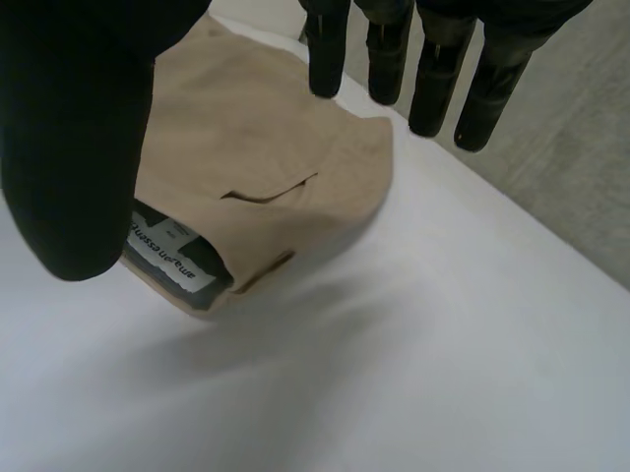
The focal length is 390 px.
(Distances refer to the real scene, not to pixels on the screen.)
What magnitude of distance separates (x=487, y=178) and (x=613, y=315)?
263 mm

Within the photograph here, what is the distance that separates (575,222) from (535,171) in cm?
9.4

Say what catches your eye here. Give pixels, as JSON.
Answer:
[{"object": "label", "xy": [168, 250]}, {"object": "folded cloth", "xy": [245, 167]}]

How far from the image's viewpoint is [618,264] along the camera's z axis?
0.528 meters

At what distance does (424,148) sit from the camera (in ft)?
2.105

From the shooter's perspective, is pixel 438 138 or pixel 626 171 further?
pixel 438 138

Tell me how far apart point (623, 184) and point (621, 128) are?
74 mm

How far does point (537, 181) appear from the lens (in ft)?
1.925

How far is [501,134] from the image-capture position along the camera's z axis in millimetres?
615

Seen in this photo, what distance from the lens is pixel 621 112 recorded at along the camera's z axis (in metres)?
0.507

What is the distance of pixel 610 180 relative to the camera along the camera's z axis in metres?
0.523

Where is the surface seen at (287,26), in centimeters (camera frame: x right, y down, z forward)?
(-5.1, -44.7, 83.3)

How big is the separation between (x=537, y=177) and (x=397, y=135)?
8.81 inches

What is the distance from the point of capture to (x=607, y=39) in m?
0.508

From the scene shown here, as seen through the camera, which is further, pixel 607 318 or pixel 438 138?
pixel 438 138

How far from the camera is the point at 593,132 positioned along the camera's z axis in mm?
531

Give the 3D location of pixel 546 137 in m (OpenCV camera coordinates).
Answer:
(0.349, -0.142, 0.571)
